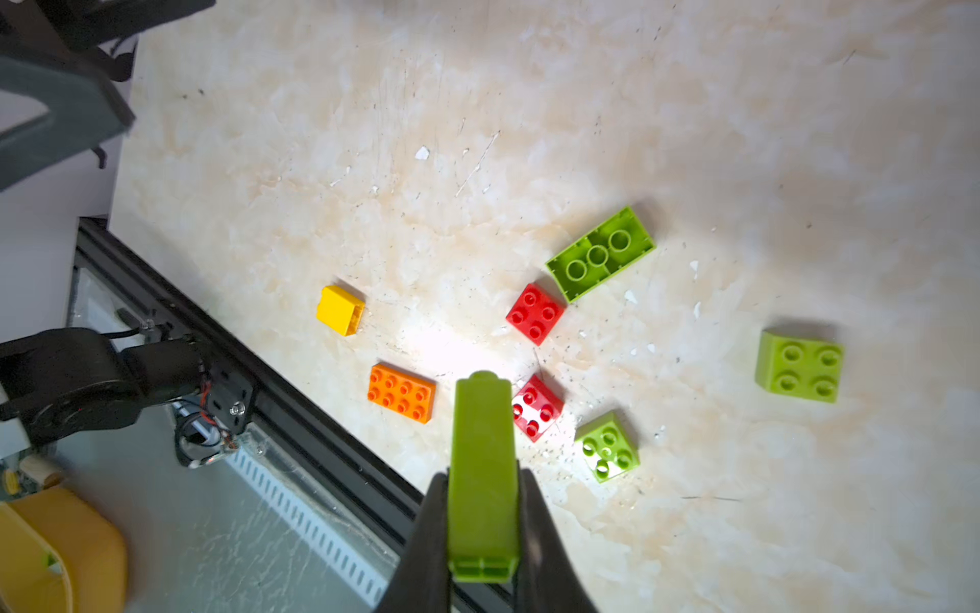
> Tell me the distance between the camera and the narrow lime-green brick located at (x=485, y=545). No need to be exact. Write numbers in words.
seven centimetres
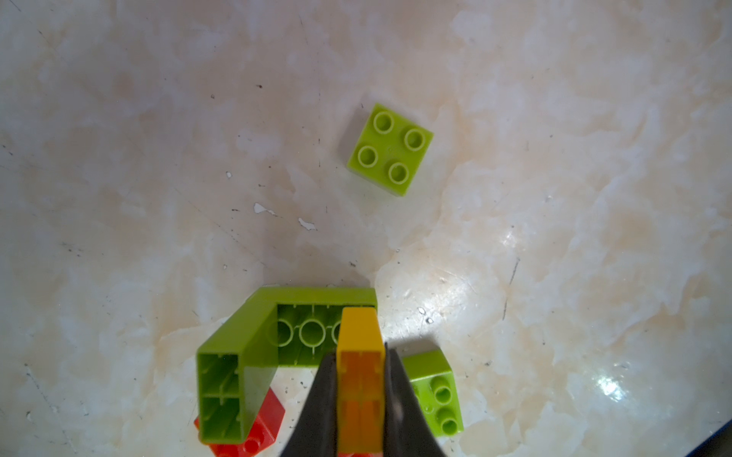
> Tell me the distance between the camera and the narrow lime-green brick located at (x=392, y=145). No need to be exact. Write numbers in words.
twelve centimetres
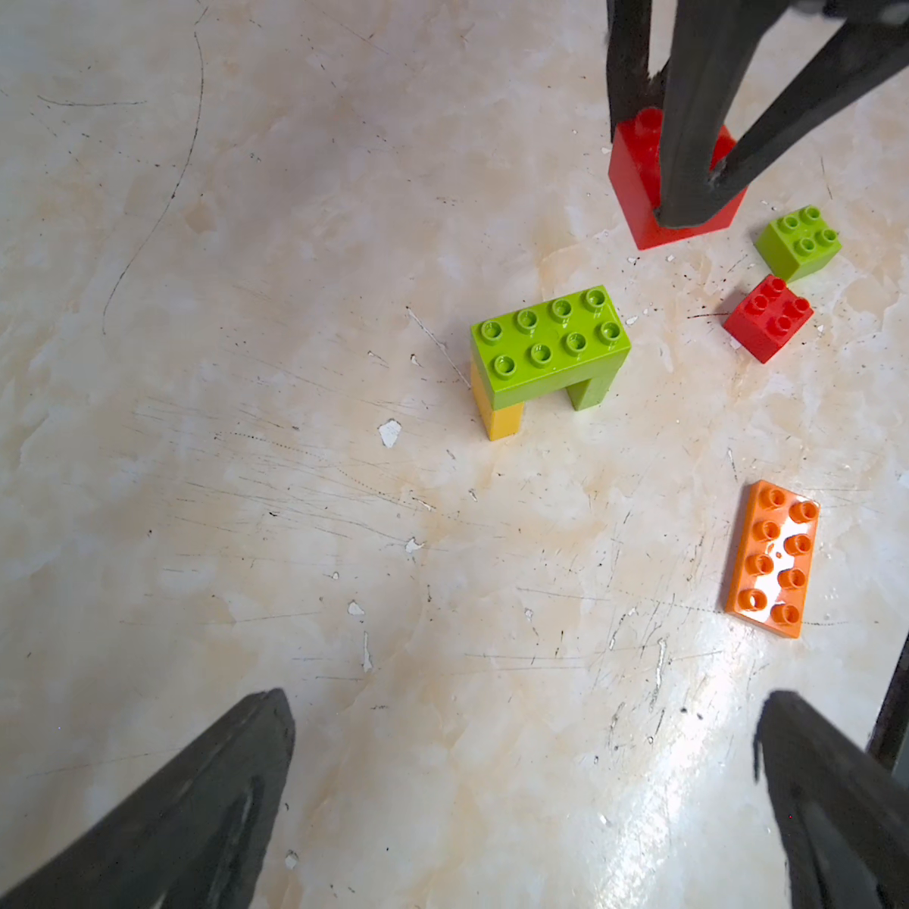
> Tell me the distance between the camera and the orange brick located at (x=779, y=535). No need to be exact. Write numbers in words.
twenty-four centimetres
